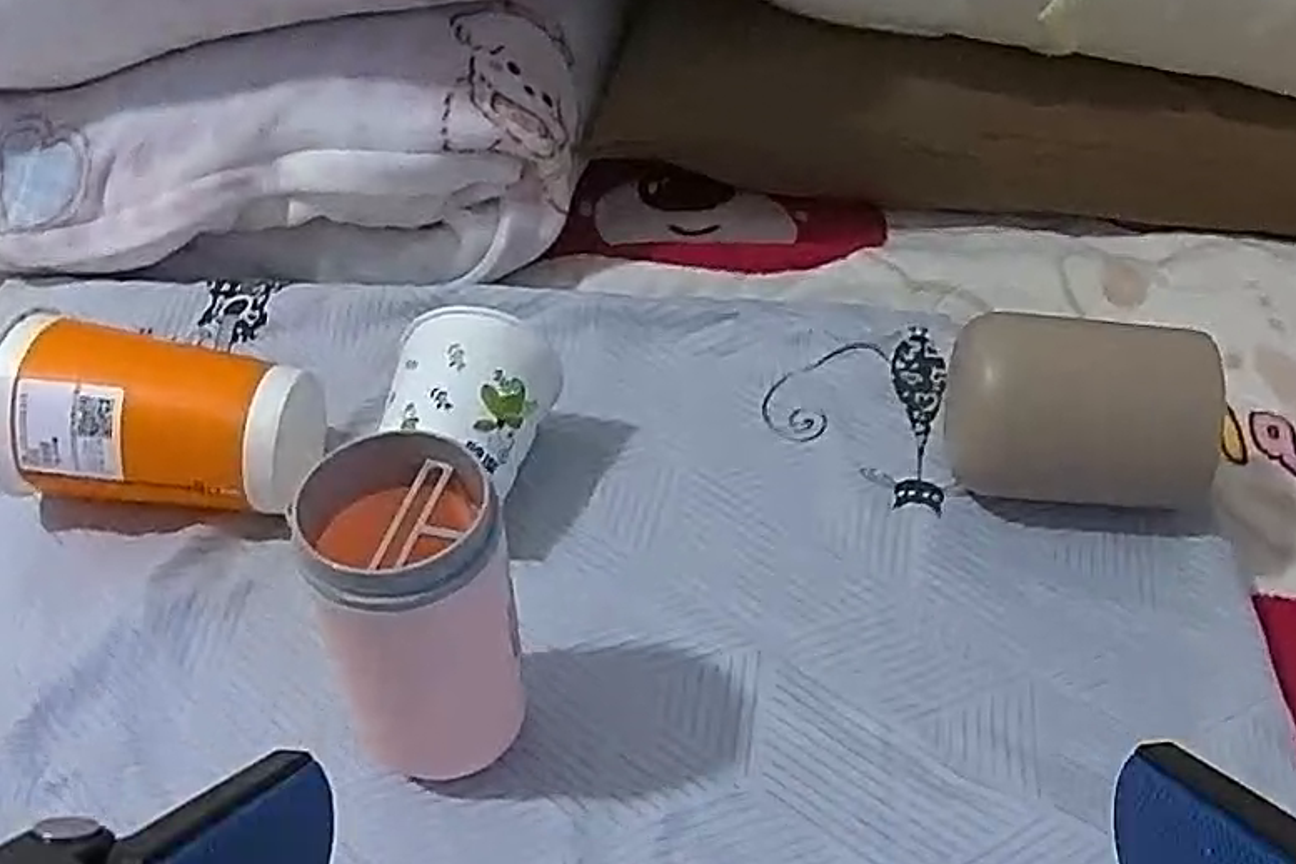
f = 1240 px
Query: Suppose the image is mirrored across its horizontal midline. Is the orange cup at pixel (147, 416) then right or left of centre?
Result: left
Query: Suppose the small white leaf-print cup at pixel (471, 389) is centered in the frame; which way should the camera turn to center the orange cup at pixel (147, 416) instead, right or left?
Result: left
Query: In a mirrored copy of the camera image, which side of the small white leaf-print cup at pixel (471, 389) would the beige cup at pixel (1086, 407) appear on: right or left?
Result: left
